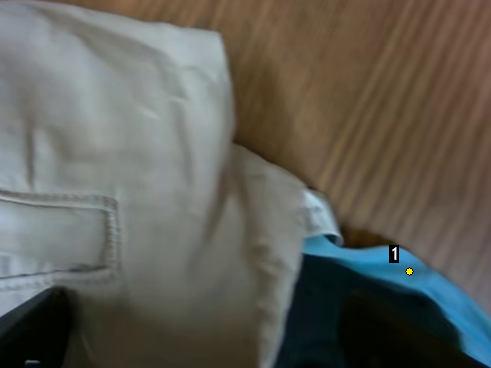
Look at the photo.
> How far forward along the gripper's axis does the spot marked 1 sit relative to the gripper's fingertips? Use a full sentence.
Counting only the direction the gripper points, the spot marked 1 is ahead of the jaw tips by 80 mm.
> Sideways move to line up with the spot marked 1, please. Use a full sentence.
Measured sideways from the fingers, the position of the spot marked 1 is 107 mm to the right.
